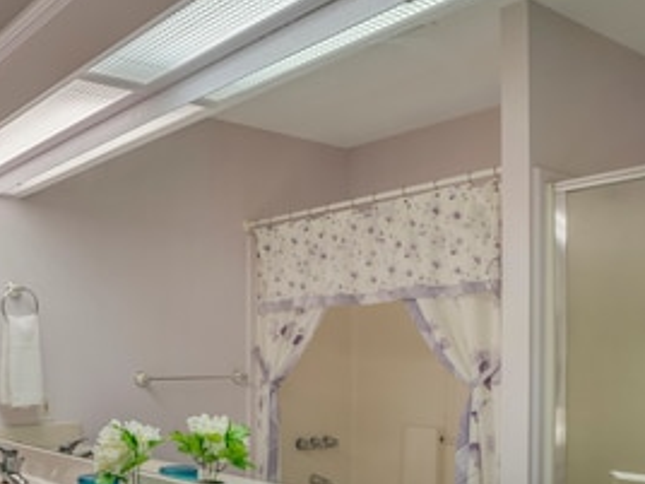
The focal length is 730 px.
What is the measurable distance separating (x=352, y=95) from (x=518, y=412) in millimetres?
724

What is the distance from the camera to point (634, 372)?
4.04ft

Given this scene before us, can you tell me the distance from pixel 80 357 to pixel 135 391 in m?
0.34

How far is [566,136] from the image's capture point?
1355 millimetres

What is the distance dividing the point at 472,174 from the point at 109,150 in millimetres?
1179

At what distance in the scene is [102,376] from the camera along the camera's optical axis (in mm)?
2145

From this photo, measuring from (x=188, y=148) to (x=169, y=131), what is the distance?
0.29 feet

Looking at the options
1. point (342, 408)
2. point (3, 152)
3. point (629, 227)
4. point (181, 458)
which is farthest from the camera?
point (3, 152)

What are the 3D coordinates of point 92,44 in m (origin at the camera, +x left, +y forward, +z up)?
(0.53, 1.68, 0.46)

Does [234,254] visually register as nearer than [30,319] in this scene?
Yes

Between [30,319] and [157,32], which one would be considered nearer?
[157,32]

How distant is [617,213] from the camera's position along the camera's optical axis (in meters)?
1.27

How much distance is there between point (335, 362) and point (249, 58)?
683 mm

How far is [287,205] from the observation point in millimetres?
1711

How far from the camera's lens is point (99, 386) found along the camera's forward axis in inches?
84.4

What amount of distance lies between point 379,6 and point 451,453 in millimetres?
817

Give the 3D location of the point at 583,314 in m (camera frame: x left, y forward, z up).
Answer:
(-0.40, 1.30, -0.13)

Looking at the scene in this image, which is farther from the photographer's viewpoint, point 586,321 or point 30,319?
point 30,319

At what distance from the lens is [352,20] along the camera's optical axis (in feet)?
4.82

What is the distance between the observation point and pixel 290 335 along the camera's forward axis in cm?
168

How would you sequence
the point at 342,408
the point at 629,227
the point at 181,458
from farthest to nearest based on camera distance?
1. the point at 181,458
2. the point at 342,408
3. the point at 629,227

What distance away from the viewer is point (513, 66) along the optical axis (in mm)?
1413

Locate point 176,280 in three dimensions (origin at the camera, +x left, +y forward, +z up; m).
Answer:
(0.40, 1.98, -0.10)
